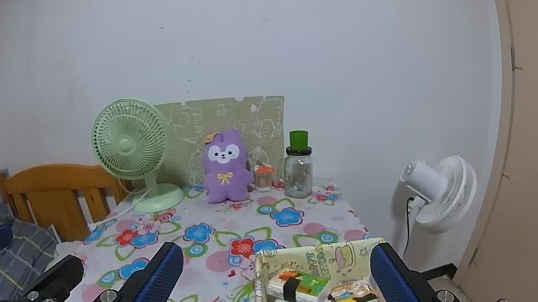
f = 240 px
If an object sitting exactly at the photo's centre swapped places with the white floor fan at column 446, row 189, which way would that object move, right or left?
right
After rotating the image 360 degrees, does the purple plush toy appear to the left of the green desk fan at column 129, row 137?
no
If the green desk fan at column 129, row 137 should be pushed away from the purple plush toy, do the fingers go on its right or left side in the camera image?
right
